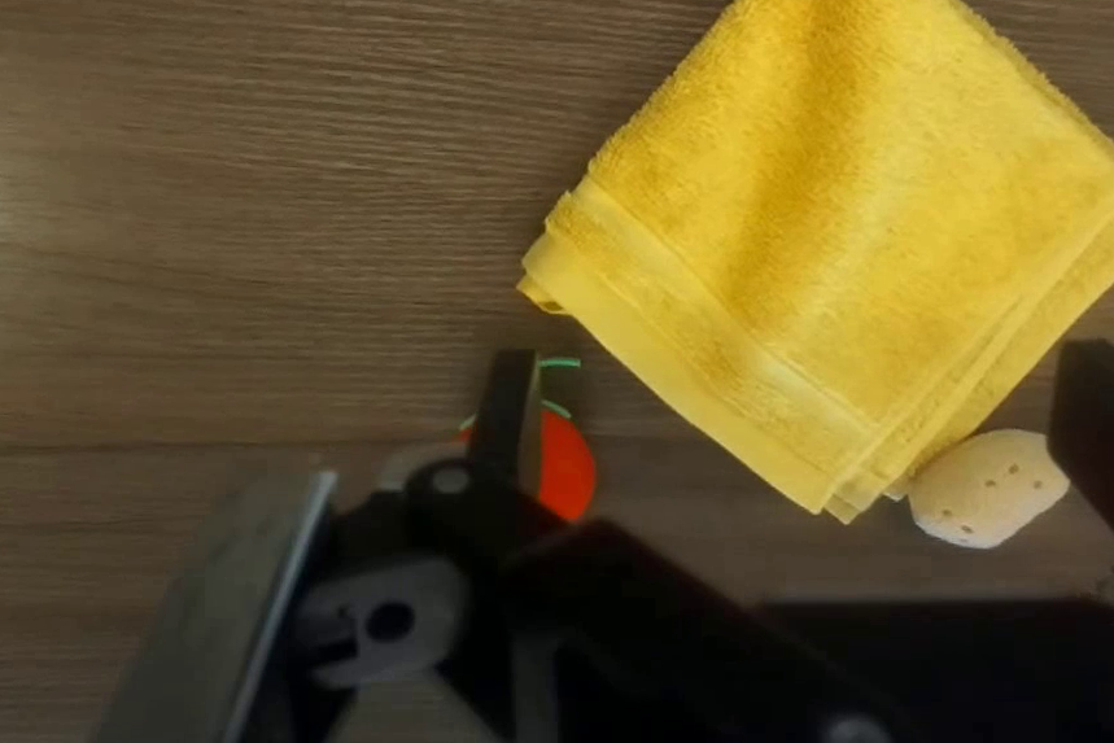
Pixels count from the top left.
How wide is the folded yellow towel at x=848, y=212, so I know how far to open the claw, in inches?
About 6.9 in across.
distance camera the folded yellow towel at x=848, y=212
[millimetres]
337 mm, roughly.
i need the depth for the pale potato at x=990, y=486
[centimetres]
Roughly 37.1 cm.
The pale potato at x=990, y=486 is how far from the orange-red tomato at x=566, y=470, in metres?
0.166 m
